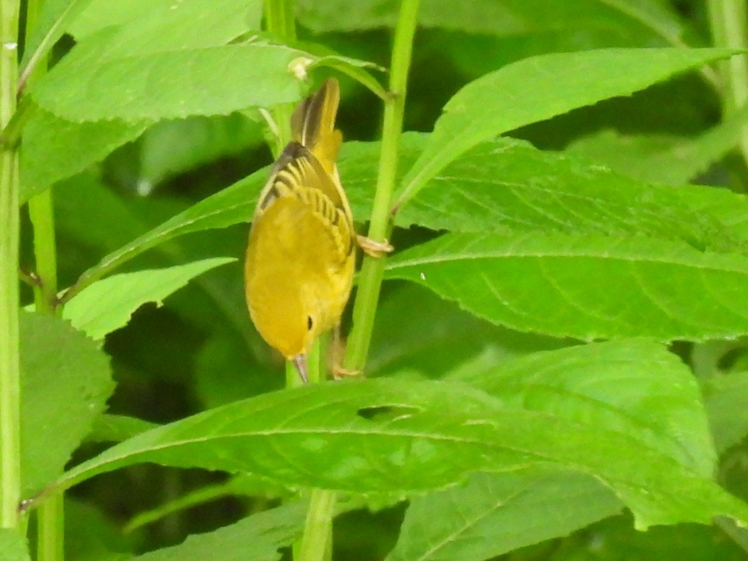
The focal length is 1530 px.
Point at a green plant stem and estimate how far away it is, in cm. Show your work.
Position in the image: (43, 251)
Opposite edges: (42, 193), (46, 313)
Apparent size = √((46 − 42)² + (313 − 193)²) = 120 px
True size ≈ 4.9 cm
Depth = focal length × true size / apparent size = 1530 × 4.9 / 120 = 62.5 cm
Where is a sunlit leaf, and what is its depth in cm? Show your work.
Position in the image: (545, 96)
Opposite edges: (403, 181), (733, 51)
Apparent size = √((733 − 403)² + (181 − 51)²) = 355 px
True size ≈ 11.6 cm
Depth = focal length × true size / apparent size = 1530 × 11.6 / 355 = 50.0 cm
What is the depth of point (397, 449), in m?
0.46
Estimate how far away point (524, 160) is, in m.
0.54
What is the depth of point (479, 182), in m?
0.55
